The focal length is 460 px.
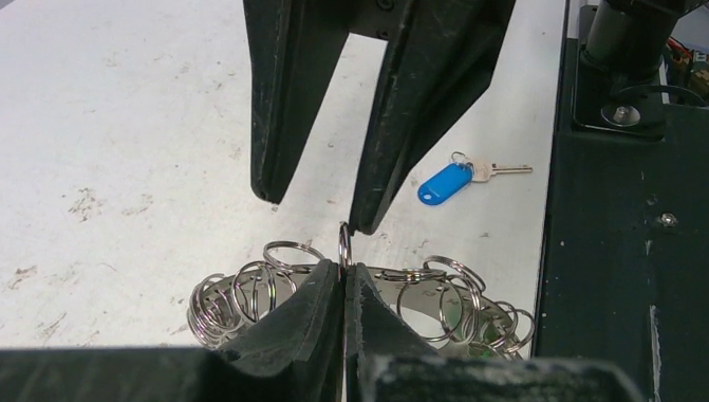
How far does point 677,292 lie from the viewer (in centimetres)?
27.9

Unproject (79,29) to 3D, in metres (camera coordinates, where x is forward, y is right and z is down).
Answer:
(0.565, -0.335, -0.209)

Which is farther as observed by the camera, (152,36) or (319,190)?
(152,36)

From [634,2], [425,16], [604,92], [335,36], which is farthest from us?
[604,92]

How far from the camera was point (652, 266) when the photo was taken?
29.2 centimetres

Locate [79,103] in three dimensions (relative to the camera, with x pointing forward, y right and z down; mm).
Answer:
(463, -276, -98)

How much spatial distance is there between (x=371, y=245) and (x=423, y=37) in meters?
0.215

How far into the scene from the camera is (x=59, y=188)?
0.385 meters

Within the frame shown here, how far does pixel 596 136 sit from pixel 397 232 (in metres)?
0.188

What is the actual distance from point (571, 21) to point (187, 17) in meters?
0.440

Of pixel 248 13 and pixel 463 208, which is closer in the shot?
pixel 248 13

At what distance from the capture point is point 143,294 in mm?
310

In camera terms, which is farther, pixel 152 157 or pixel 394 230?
pixel 152 157

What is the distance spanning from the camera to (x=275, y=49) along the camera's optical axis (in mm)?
130

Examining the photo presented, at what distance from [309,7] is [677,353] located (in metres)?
0.273

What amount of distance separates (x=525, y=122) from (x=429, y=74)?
0.982 ft

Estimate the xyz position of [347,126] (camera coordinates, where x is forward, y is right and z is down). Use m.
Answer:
(0.406, -0.006, -0.065)

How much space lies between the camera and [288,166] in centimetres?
14.8

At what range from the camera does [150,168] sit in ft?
1.284

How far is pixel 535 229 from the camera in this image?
319 mm

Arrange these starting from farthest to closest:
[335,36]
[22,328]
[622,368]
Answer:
[22,328], [622,368], [335,36]

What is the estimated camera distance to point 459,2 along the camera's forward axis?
11.5 cm

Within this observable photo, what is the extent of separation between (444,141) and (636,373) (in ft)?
0.709
